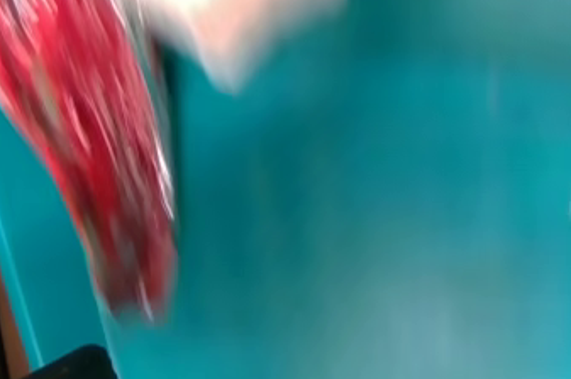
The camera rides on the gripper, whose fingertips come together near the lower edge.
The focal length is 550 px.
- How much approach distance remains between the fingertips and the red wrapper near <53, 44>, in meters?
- 0.048m
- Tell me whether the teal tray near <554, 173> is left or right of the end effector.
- right
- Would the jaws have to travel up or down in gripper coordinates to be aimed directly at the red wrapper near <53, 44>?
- up
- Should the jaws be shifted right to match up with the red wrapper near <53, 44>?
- no
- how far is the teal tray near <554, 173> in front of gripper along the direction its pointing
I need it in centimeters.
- 6.1cm
